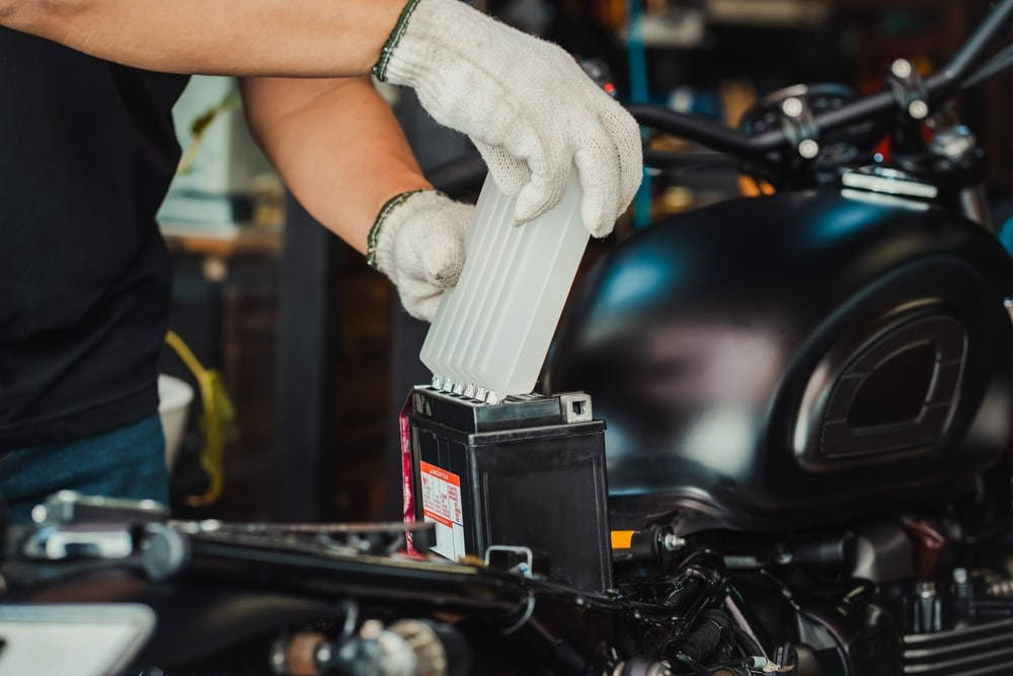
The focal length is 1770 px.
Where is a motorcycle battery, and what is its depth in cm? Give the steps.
Pixel: (515, 479)
Opposite edges: (407, 415), (610, 546)
Size in pixels = sqrt((610 - 407)**2 + (546 - 415)**2) = 242 px
Real size ~ 17.1 cm
Depth = focal length * real size / size in pixels = 1770 * 17.1 / 242 = 125.1 cm
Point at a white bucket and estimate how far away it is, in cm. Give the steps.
Pixel: (173, 414)
Opposite edges: (170, 472), (173, 377)
Size in pixels = sqrt((173 - 170)**2 + (472 - 377)**2) = 95 px
Real size ~ 11.0 cm
Depth = focal length * real size / size in pixels = 1770 * 11.0 / 95 = 204.9 cm
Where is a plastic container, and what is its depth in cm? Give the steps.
Pixel: (504, 297)
Opposite edges: (462, 392), (571, 173)
Size in pixels = sqrt((571 - 462)**2 + (392 - 173)**2) = 245 px
Real size ~ 17.9 cm
Depth = focal length * real size / size in pixels = 1770 * 17.9 / 245 = 129.3 cm
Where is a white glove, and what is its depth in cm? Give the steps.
Pixel: (420, 247)
Opposite edges: (415, 317), (424, 191)
Size in pixels = sqrt((424 - 415)**2 + (317 - 191)**2) = 126 px
Real size ~ 10.2 cm
Depth = focal length * real size / size in pixels = 1770 * 10.2 / 126 = 143.3 cm
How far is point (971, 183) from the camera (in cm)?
172.3
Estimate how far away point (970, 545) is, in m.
1.594
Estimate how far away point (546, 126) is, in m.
1.239
